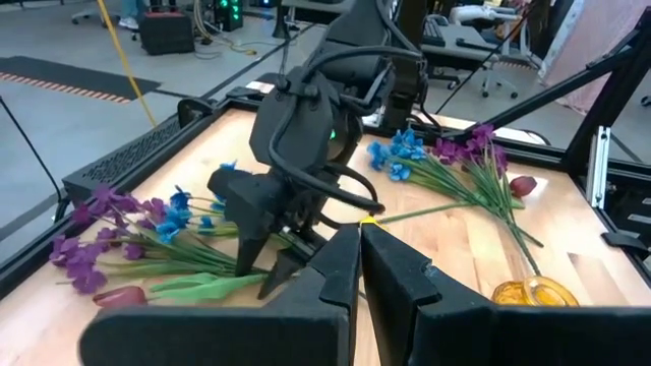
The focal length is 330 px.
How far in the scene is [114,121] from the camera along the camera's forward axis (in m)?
2.449

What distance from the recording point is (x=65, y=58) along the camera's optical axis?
10.763 ft

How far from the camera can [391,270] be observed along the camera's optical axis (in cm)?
7.3

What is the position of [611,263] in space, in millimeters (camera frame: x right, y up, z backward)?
(402, -110, -461)

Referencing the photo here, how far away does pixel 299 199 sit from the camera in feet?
0.950

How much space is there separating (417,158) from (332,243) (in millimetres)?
524

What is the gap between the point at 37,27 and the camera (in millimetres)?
3949

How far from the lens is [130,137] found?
2294 mm

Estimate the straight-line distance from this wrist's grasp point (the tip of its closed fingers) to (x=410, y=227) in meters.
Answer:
0.388

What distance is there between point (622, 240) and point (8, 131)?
10.262 ft

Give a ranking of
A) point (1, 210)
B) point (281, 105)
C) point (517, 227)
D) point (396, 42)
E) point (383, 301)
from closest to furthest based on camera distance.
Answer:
point (383, 301) < point (281, 105) < point (396, 42) < point (517, 227) < point (1, 210)

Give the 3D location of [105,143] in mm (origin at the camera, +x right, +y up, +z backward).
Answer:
(-1504, 286, -2201)

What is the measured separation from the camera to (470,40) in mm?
1279

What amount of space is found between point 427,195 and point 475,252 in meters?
0.128

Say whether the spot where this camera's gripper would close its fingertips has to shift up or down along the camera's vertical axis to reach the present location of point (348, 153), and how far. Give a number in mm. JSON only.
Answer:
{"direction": "up", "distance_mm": 51}

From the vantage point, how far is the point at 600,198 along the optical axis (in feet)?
1.894

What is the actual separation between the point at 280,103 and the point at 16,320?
1.068 ft

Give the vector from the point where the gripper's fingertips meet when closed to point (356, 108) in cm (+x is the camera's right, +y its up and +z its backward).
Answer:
(1.4, 8.5, -16.8)

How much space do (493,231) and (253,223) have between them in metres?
0.380

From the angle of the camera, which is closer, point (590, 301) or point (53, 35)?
point (590, 301)

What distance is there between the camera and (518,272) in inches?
16.84

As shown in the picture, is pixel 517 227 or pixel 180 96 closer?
pixel 517 227

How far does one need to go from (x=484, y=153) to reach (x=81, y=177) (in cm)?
101.2

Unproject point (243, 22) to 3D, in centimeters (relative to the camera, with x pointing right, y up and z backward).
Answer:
(-128.3, 247.7, -496.3)

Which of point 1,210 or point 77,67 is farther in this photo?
point 77,67

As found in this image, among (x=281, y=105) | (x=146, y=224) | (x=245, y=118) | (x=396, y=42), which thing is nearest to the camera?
(x=281, y=105)

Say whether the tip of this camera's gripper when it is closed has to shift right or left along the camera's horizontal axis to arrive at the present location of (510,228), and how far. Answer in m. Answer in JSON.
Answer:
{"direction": "right", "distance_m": 0.264}
